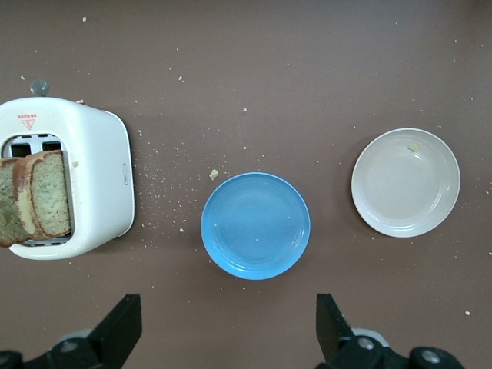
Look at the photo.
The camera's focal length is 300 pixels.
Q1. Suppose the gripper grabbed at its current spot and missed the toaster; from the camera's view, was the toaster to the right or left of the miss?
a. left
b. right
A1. a.

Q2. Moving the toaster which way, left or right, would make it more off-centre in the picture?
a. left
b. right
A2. a.

